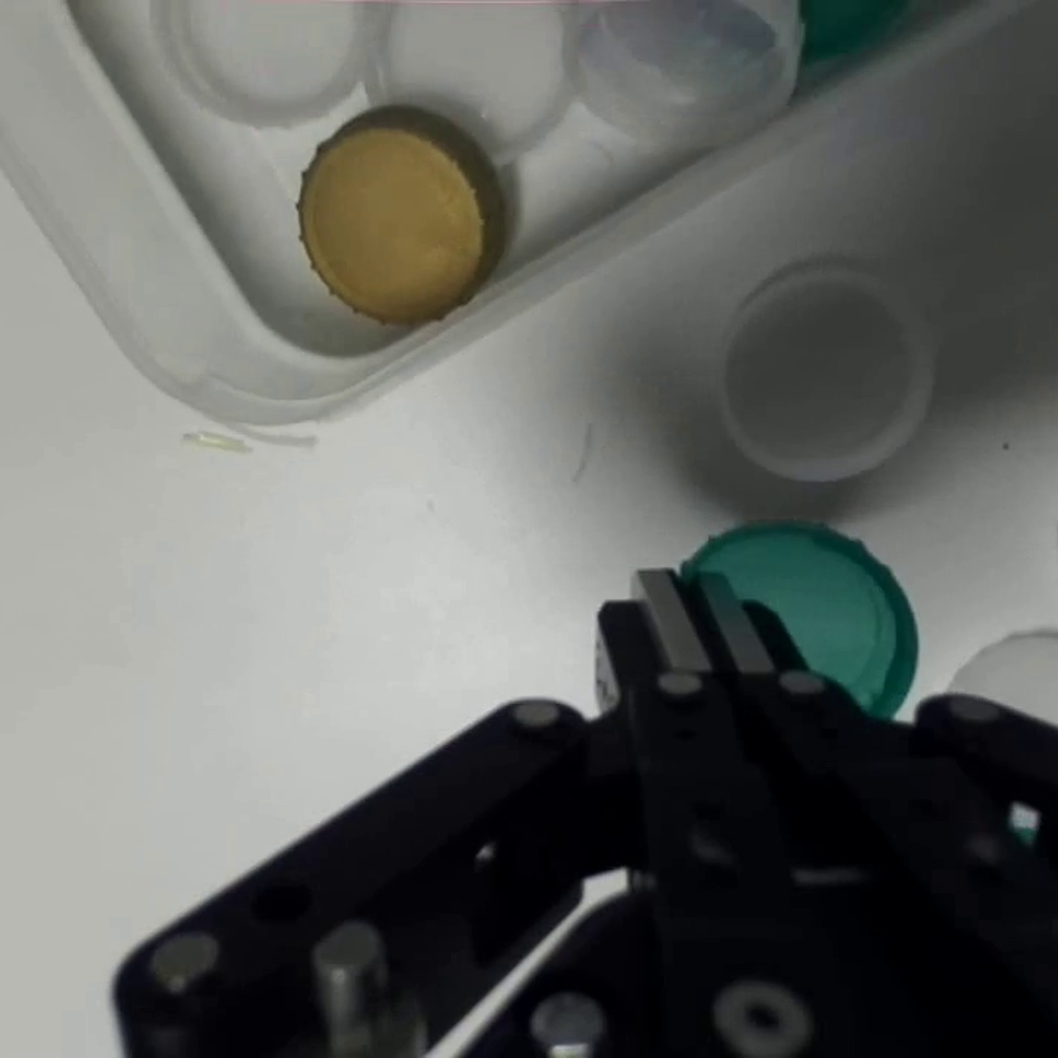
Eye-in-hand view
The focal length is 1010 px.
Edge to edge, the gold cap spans 0.04 metres.
